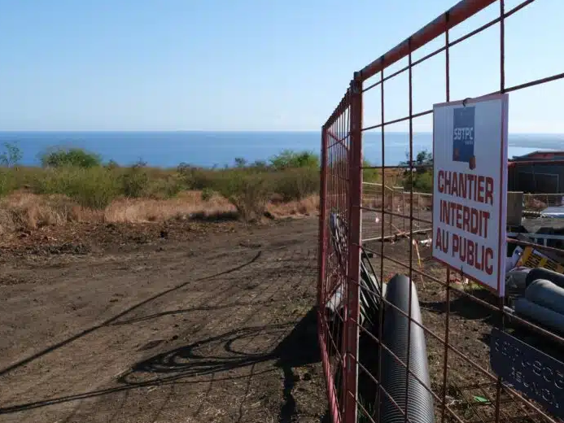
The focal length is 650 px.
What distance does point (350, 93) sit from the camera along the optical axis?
4114 millimetres

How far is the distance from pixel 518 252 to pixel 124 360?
20.4 feet

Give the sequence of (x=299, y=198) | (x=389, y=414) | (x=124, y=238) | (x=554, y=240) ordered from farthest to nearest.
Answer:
(x=299, y=198) > (x=124, y=238) > (x=554, y=240) > (x=389, y=414)

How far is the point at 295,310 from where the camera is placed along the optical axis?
26.6 feet

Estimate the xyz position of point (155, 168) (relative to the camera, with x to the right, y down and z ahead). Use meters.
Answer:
(-11.92, -4.05, 62.16)

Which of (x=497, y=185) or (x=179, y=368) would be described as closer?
(x=497, y=185)

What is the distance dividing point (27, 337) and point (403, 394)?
200 inches

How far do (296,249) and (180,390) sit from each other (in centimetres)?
891

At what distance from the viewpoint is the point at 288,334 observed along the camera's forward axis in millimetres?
7025

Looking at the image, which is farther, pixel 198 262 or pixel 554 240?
pixel 198 262

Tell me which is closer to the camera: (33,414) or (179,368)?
(33,414)

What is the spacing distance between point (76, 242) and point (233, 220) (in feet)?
20.9

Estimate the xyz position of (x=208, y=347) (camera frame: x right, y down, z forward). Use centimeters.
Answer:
(-75, 140, 672)

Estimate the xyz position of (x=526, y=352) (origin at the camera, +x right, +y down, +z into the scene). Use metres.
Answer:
(0.67, 0.39, 1.75)

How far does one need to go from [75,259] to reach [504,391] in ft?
39.8

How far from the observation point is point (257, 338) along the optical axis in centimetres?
694

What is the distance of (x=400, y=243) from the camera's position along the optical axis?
16.7m

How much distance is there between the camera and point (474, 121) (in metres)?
1.90

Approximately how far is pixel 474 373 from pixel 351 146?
2.91 m

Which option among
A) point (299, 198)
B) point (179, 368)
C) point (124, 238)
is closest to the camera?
point (179, 368)

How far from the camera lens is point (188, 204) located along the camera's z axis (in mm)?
24638

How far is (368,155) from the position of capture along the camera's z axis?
72.3 m

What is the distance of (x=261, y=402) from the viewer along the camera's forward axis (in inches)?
206
